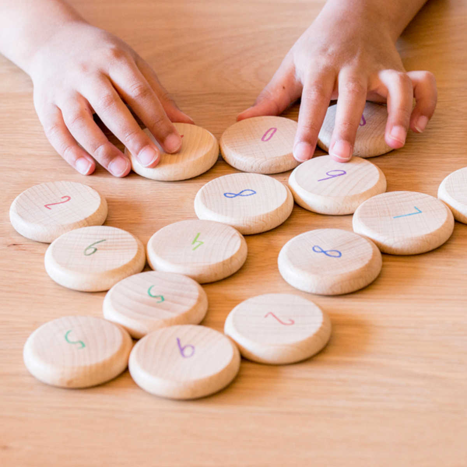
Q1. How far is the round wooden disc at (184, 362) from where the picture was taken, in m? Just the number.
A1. 0.441

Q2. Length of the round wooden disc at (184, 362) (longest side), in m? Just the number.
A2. 0.055

